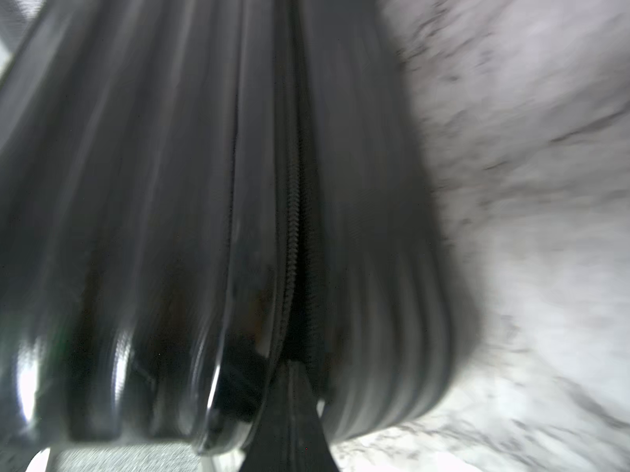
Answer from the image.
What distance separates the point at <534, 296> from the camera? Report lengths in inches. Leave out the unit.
6
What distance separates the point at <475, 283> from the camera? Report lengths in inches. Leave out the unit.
7
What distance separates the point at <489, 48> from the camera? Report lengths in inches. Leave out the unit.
7
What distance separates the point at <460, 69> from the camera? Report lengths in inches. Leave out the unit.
8
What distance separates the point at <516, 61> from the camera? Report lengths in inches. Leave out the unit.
7
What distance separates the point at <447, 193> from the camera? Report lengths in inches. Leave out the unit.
8
